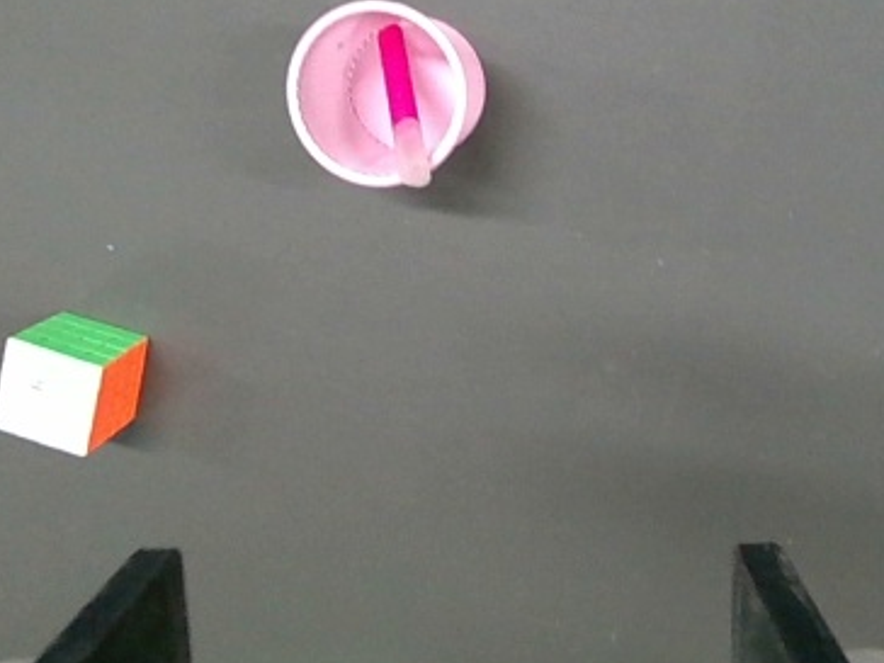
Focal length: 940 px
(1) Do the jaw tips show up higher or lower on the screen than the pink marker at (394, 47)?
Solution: lower
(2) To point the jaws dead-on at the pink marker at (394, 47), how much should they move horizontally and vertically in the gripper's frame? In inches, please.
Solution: 2.3 in left, then 5.5 in up
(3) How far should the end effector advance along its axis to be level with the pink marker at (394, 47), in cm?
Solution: 34.4 cm
